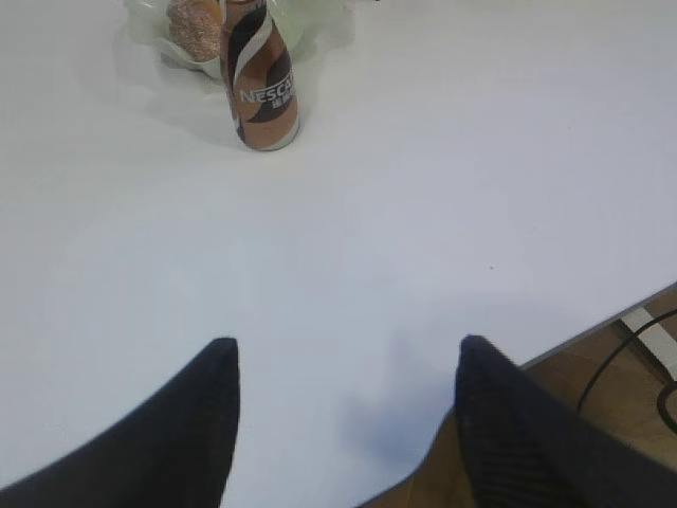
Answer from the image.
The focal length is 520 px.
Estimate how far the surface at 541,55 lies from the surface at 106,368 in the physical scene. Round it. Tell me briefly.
That's roughly 0.48 metres.

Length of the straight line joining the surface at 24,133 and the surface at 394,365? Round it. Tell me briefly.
Approximately 0.40 metres.

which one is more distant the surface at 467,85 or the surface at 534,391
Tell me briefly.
The surface at 467,85 lies farther out.

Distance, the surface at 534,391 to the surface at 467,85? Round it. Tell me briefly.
It comes to 0.46 metres.

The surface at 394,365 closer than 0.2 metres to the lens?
No.

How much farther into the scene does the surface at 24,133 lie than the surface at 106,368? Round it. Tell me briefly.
0.14 metres, approximately.

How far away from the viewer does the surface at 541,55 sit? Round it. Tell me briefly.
Somewhere near 0.53 metres.

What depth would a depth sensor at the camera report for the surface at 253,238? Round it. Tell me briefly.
0.41 metres.

